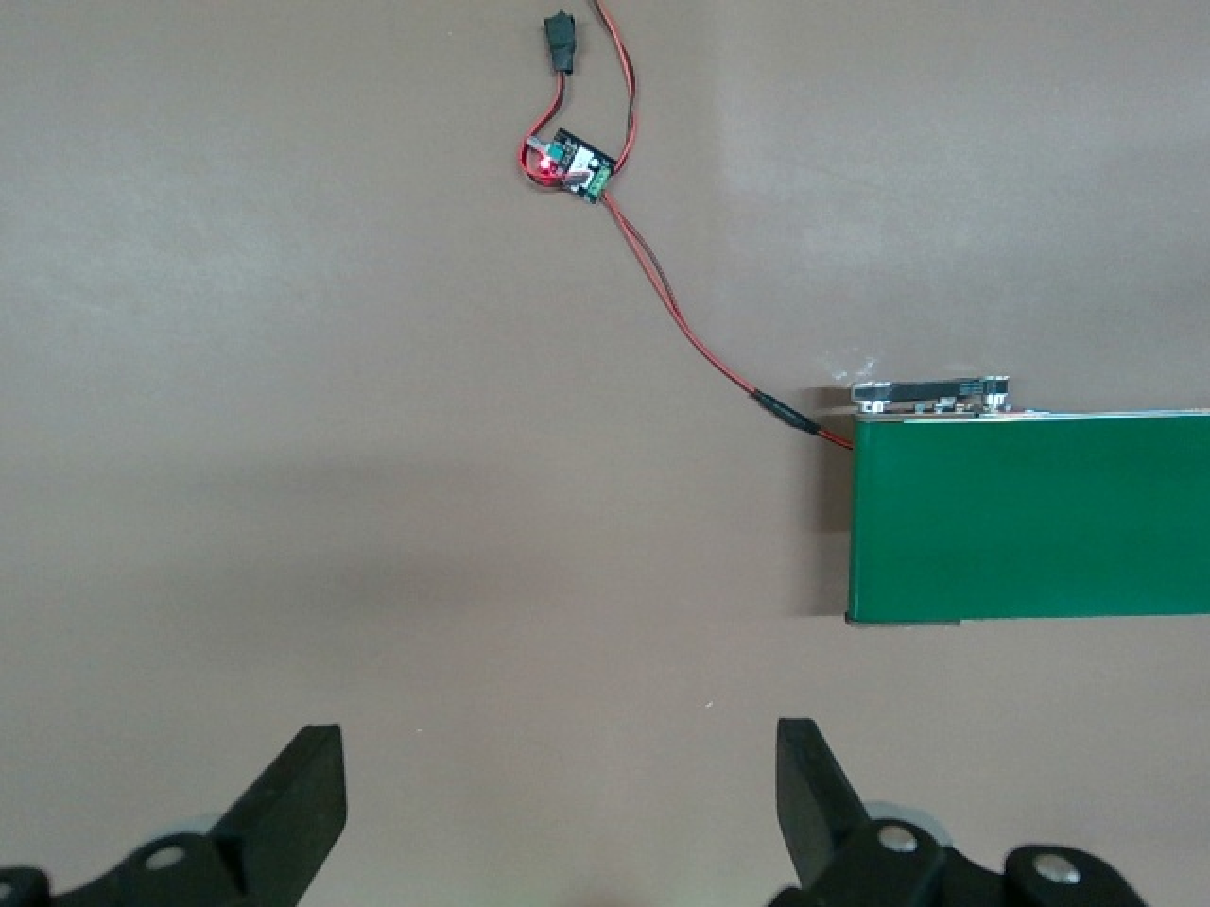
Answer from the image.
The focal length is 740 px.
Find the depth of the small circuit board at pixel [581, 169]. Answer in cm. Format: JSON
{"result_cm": 53.6}
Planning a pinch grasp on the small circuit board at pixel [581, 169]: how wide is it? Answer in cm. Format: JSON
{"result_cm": 3.4}
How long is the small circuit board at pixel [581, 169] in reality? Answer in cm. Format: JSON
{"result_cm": 5.5}
